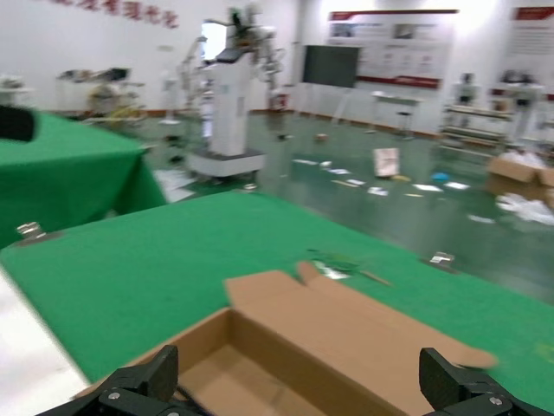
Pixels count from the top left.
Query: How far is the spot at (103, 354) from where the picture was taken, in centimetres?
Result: 38.3 centimetres.
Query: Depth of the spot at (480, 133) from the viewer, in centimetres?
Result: Somewhere near 568.1 centimetres.
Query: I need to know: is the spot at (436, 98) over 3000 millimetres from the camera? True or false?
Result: true
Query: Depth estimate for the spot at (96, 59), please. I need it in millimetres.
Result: Around 5281 millimetres.
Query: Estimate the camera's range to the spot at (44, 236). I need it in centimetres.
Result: It's roughly 60.9 centimetres from the lens.
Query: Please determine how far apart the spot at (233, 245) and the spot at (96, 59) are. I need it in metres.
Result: Close to 5.921 metres.
